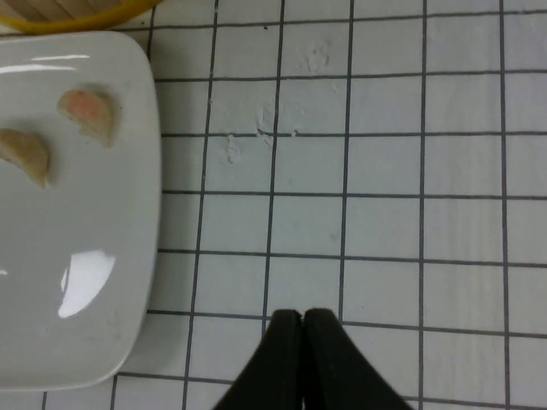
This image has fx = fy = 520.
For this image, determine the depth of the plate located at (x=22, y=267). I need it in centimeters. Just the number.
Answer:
34.8
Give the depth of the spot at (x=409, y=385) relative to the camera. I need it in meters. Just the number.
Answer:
0.294
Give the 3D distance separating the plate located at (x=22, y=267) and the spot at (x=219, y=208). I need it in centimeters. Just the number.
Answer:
13.8
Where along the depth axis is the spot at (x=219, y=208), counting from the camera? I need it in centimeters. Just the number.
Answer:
33.6
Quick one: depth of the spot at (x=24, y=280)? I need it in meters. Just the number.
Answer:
0.346
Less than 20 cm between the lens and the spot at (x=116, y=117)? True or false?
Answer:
false
